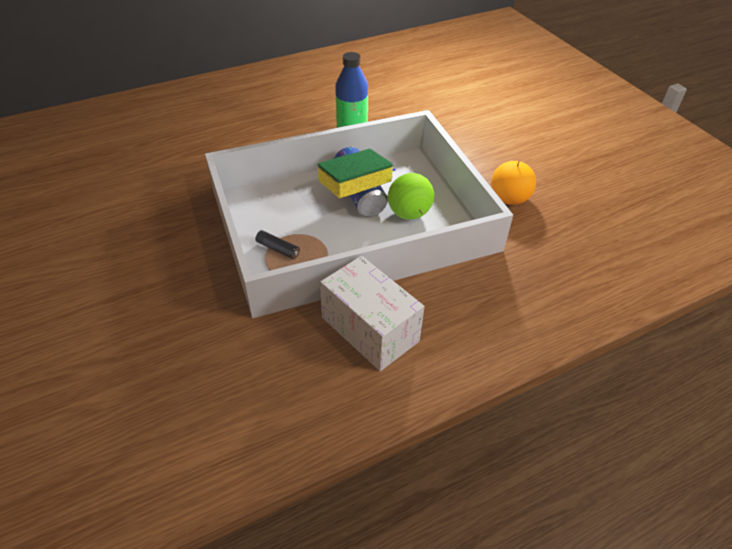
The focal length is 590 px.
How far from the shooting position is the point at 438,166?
1.051 metres

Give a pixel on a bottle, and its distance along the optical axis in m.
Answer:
(351, 92), 1.004 m

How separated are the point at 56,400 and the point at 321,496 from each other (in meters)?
0.899

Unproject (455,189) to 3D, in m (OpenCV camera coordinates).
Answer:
(0.153, -0.146, 1.009)

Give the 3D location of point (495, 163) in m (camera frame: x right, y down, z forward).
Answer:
(0.237, -0.204, 1.076)

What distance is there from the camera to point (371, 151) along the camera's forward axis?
95.9 centimetres

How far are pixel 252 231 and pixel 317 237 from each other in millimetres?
103

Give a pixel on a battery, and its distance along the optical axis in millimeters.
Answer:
(277, 244), 885 millimeters

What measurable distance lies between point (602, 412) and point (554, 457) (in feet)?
0.706

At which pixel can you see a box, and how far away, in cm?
(371, 312), 73.3 cm

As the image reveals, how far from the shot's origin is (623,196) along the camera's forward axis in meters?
1.017

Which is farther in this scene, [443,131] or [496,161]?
[496,161]

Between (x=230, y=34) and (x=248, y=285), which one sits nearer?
(x=248, y=285)

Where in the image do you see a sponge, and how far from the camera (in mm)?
(355, 172), 902 mm

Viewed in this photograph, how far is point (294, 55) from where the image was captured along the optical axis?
1343 mm

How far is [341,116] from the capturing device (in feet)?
3.425

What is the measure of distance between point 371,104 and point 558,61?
1.545 ft

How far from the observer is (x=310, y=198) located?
996 millimetres

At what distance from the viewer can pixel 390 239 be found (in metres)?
0.930

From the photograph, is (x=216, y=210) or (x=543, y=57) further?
(x=543, y=57)

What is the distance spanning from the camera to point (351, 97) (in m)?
1.010
